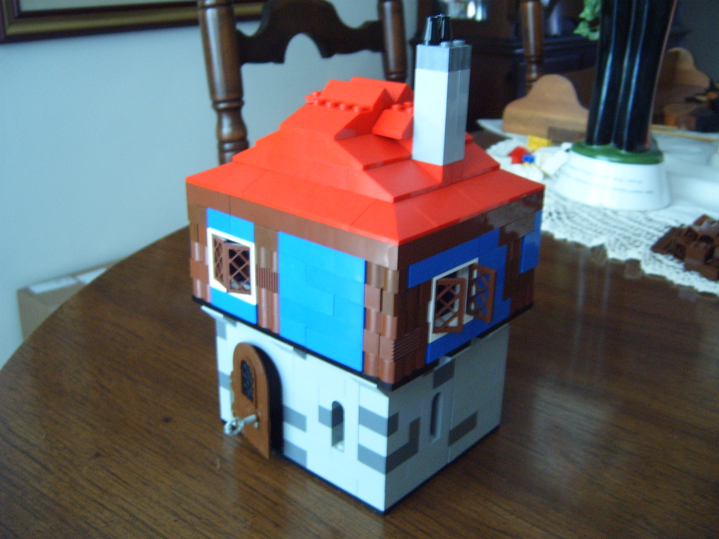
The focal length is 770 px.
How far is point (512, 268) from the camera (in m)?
0.355
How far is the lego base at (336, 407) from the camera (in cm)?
39.3
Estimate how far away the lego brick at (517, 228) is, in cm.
35.5
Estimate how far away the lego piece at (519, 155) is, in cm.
98.5
